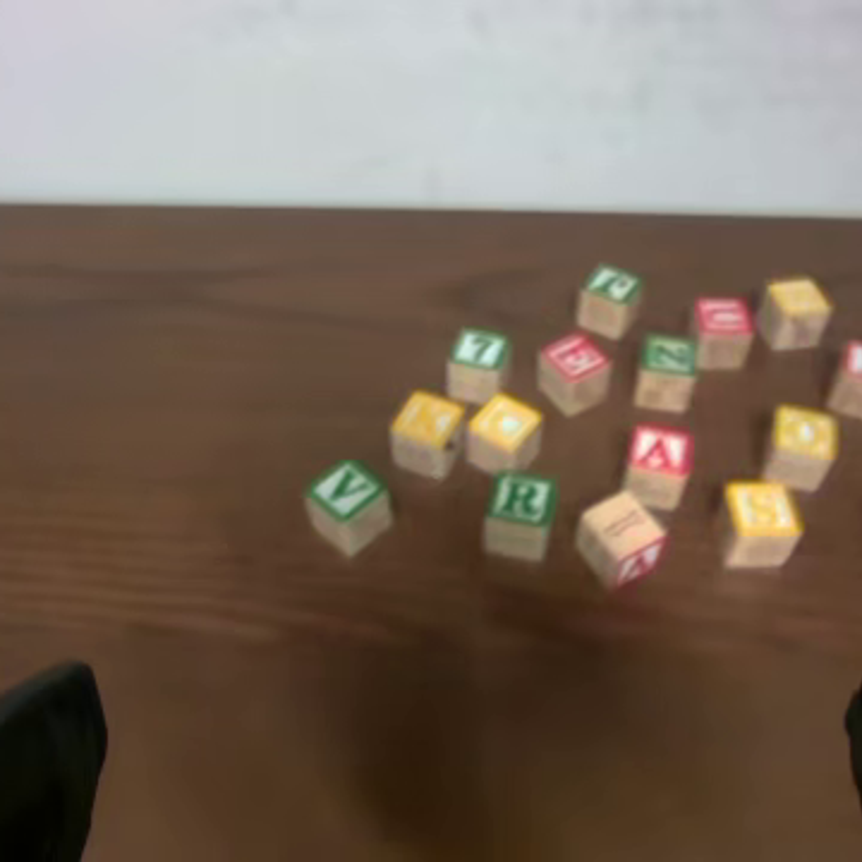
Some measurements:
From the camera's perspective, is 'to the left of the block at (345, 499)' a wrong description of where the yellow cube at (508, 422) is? Yes.
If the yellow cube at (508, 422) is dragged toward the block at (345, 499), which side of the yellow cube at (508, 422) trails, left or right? Right.
